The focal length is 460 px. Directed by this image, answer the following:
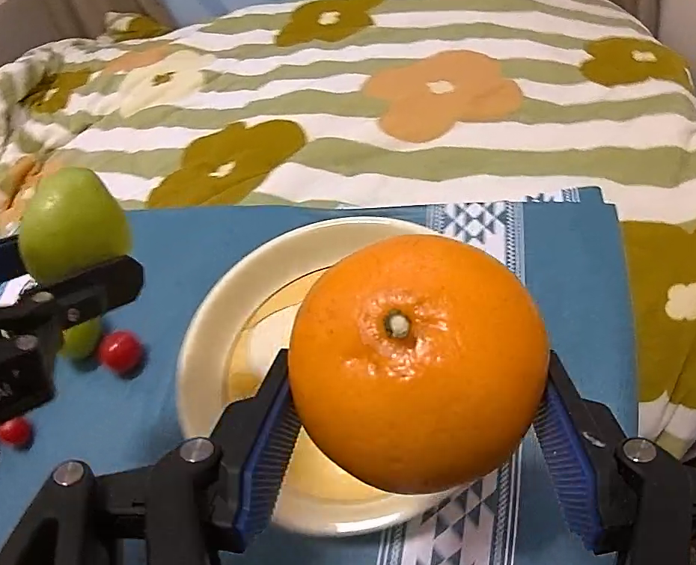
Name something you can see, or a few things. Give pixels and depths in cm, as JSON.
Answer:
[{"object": "blue cloth", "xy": [174, 256], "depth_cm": 37.9}, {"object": "plate", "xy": [212, 323], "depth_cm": 29.1}, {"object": "green apple", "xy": [73, 233], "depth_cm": 14.6}]

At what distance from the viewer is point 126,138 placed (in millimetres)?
910

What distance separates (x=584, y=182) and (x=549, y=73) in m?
0.30

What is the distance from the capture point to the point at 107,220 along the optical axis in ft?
0.52

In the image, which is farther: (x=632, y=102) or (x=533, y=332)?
(x=632, y=102)

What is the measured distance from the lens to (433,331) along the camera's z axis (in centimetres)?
8.7

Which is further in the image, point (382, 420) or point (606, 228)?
point (606, 228)

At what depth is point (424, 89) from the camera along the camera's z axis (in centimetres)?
75.0

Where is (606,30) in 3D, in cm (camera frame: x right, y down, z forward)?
(55.7, -55.4, 78.1)

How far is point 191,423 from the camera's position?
0.24m

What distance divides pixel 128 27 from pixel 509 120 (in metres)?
1.49

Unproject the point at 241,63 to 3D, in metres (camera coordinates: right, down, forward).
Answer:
(-0.269, -0.510, 0.988)

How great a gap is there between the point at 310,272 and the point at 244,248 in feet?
0.25

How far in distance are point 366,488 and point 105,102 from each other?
3.814 feet

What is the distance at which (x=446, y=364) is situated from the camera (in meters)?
0.08

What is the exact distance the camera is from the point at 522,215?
314 mm

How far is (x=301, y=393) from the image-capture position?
9.8 cm

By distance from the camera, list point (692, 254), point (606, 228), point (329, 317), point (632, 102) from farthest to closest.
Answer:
point (632, 102), point (692, 254), point (606, 228), point (329, 317)
